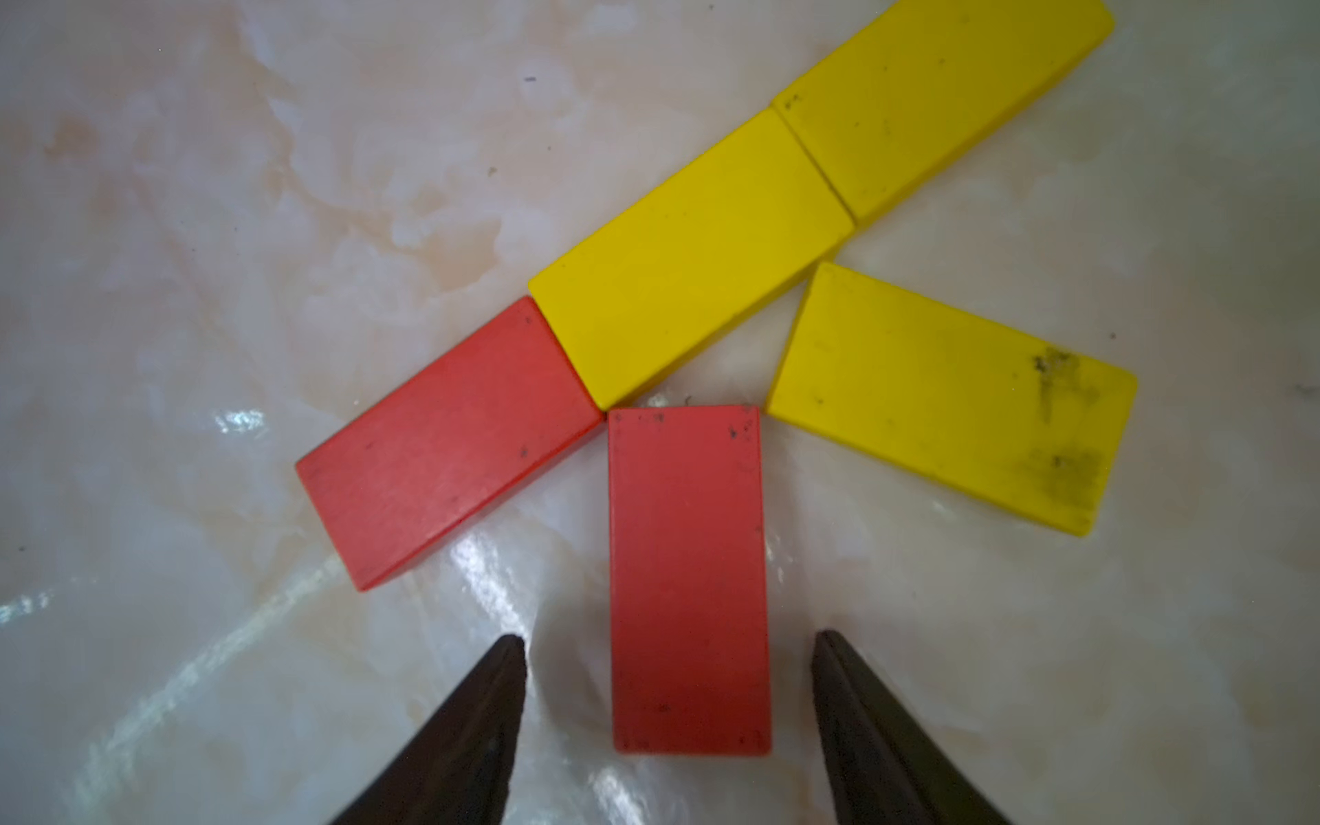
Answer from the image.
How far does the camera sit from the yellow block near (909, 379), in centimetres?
I'd say 9.3 cm.
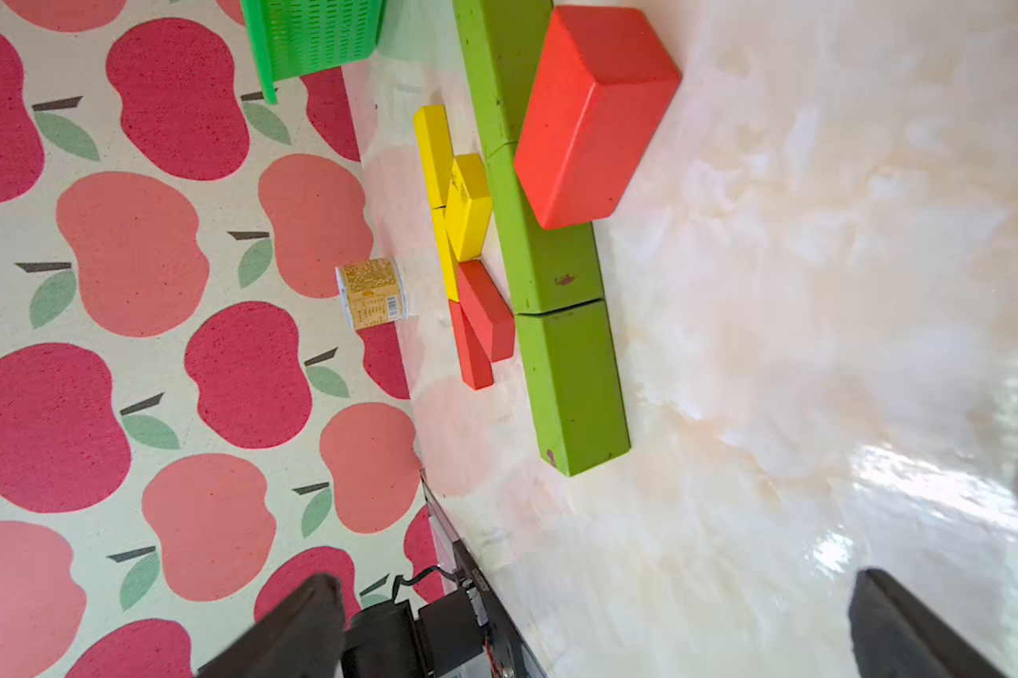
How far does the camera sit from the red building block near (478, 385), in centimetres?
I'd say 37.2 cm.
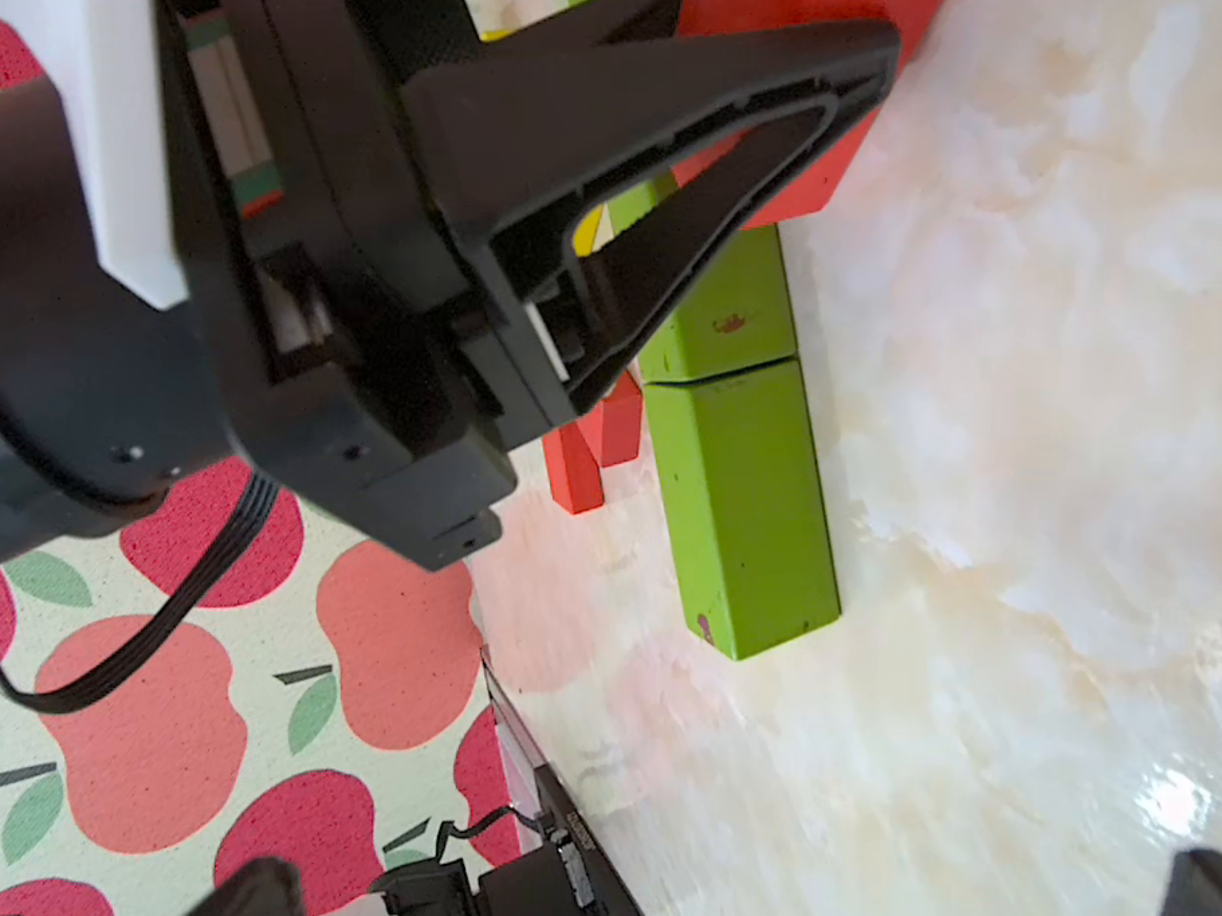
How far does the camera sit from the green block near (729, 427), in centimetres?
I'd say 20.3 cm.
